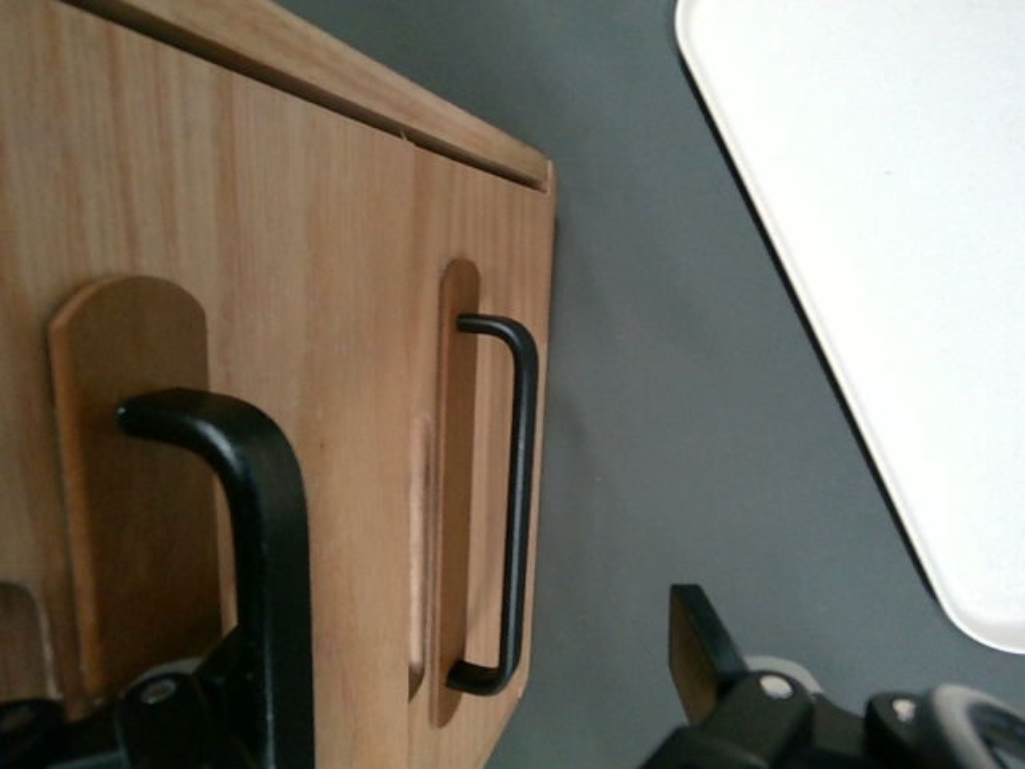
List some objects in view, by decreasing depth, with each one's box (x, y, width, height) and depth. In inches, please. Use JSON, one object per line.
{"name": "white tray", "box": [676, 0, 349, 654], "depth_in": 12.0}
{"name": "wooden cabinet", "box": [0, 0, 554, 769], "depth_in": 6.7}

